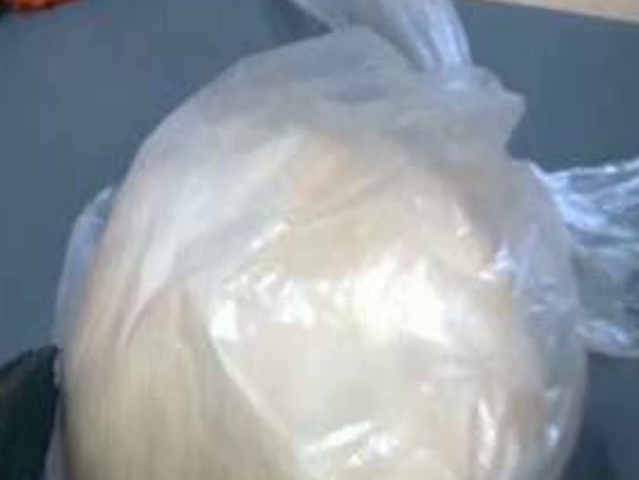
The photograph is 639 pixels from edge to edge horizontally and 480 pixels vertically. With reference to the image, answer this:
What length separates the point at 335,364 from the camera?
0.088m

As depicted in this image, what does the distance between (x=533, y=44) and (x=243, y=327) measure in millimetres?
144

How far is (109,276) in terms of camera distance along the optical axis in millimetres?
100

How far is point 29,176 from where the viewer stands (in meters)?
0.173

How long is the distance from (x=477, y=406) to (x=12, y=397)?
6.6 cm

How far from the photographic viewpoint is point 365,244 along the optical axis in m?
0.092

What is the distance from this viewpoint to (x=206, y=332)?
88 millimetres

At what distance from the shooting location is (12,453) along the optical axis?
10.3 centimetres

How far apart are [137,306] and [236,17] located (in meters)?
0.127

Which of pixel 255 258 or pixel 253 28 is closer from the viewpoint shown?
pixel 255 258

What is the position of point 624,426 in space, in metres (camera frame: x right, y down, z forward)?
(0.058, 0.027, 0.137)

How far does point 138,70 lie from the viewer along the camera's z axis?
197mm

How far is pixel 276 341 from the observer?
8.7 centimetres

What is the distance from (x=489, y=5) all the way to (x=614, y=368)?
101 mm

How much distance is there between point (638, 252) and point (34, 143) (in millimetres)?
141

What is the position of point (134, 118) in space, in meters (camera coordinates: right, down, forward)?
(-0.047, -0.023, 0.185)

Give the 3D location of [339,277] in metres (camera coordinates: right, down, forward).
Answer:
(0.002, 0.004, 0.090)

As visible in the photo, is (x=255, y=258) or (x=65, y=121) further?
(x=65, y=121)

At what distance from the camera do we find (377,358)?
89mm

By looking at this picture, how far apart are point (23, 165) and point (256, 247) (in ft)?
0.348
